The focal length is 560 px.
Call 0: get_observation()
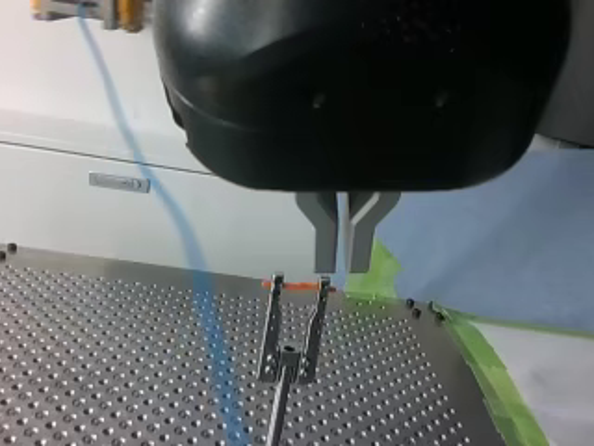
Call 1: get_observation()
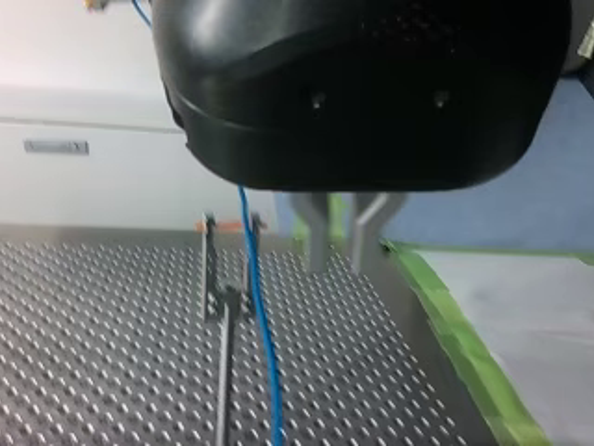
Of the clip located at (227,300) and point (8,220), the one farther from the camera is point (8,220).
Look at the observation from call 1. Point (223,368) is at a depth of 0.34 m.
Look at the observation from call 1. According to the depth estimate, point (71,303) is 0.53 m from the camera.
